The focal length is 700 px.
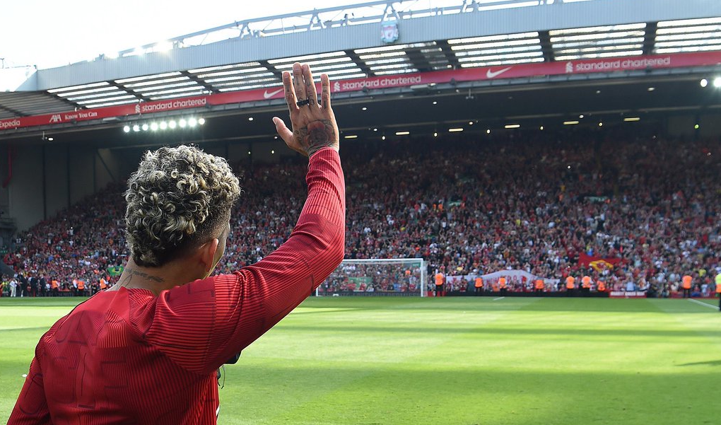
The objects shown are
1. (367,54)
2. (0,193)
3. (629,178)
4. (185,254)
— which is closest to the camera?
(185,254)

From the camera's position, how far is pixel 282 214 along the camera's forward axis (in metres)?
44.7

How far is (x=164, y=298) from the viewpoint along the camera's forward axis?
1.69m

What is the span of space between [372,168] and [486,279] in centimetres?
1406

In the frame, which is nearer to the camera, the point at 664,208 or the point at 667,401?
the point at 667,401

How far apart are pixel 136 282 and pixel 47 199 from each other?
178ft

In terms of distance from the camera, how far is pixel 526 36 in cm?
3009

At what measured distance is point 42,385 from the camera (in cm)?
185

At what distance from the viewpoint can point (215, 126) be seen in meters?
45.5

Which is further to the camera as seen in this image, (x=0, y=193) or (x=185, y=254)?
(x=0, y=193)

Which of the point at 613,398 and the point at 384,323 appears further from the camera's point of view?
the point at 384,323

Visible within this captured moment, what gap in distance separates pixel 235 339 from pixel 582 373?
923cm

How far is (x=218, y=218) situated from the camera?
1.81 m

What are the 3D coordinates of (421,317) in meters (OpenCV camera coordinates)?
(1.77, 3.05, 20.32)

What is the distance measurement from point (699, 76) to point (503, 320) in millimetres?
18624

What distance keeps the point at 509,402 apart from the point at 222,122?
38238 millimetres

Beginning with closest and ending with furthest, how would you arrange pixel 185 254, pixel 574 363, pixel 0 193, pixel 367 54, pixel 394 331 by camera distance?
1. pixel 185 254
2. pixel 574 363
3. pixel 394 331
4. pixel 367 54
5. pixel 0 193

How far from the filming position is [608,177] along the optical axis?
40.4 meters

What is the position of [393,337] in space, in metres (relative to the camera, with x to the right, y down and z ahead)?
(0.69, 2.64, 14.78)

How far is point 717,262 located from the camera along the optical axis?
1303 inches

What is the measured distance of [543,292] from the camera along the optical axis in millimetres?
33971

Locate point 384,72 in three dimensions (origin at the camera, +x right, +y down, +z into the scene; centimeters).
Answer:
(118, -702, 3507)

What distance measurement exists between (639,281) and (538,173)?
11.1 meters
